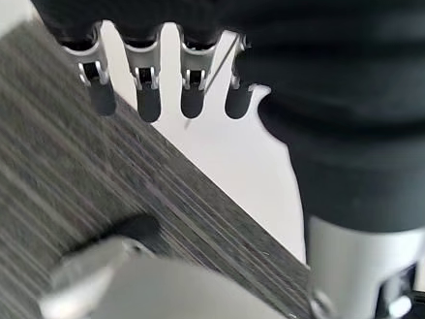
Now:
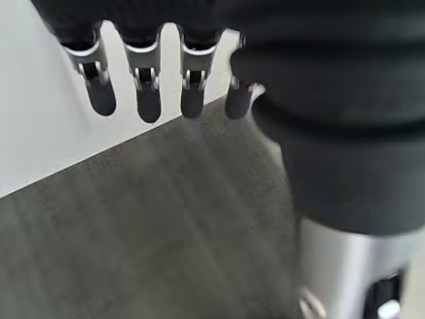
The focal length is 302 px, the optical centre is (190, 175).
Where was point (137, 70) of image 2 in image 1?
on the gripper
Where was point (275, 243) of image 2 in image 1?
[101, 199]
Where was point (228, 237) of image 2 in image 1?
[48, 205]
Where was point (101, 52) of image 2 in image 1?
on the gripper
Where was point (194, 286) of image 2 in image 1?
[17, 266]
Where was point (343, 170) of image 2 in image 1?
on the gripper
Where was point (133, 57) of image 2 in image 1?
on the gripper
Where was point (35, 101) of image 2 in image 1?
out of view
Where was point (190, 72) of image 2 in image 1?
on the gripper
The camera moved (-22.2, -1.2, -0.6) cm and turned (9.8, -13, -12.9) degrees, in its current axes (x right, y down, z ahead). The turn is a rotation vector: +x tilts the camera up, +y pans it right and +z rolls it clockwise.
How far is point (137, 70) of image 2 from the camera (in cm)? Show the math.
Same point in image 1: it moves with the camera, so can't triangulate
Depth ≈ 16.0 cm
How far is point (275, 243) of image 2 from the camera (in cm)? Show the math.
Same point in image 1: (101, 199)
Lens distortion: small
With the camera's turn undone = (101, 199) rotated by (-9.8, 13, 12.9) degrees = (162, 237)
Parallax in x = 162 - 275 = -113 px
Pixels from centre = 162 - 190 = -28 px
Depth = (focal length × move right - pixels from centre × move ahead) / parallax = (302 × (-22.2) - (-28) × (-0.6)) / (-113) = (-6704.4 - 16.8) / (-113) = -6721.2 / (-113) = 59.5 cm
